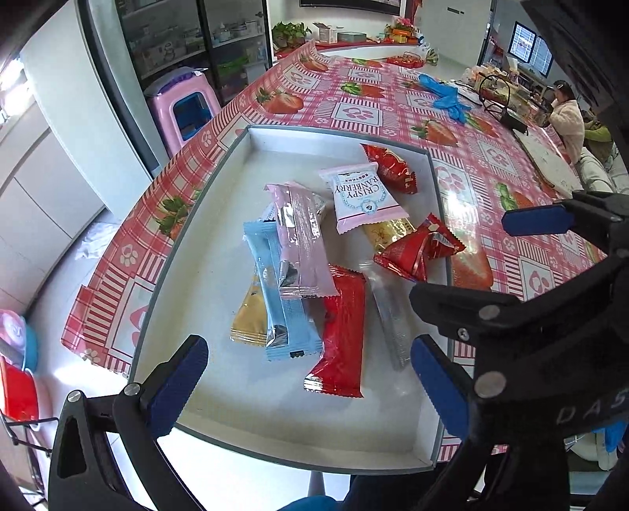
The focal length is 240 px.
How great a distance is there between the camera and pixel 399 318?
169 mm

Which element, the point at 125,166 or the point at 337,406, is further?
the point at 125,166

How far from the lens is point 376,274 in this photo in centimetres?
18.3

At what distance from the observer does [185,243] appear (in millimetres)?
173

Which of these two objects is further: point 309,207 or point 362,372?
point 309,207

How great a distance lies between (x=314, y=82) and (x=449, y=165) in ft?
1.02

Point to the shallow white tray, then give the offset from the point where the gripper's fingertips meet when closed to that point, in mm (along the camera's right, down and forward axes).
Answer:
(427, 157), offset (125, -151, 82)

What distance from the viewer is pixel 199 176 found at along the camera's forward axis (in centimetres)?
21.7

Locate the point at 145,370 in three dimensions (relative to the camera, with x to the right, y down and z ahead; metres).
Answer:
(-0.115, 0.072, 0.131)

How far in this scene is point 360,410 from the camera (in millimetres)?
143

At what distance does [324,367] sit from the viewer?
13.9cm

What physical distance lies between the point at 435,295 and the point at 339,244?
12.0cm

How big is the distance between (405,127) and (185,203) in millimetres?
312

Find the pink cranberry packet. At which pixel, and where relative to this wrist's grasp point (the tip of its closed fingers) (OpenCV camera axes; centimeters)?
[364, 195], offset (4.4, -9.2, 4.9)

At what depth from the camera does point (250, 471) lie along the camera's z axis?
125 mm

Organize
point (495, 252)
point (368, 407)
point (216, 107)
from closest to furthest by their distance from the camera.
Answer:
point (368, 407) → point (495, 252) → point (216, 107)

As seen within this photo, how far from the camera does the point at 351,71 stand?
0.42m

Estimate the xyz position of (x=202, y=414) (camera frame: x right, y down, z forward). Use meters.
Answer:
(-0.076, 0.106, 0.139)

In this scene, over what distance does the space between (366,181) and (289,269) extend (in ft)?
0.34
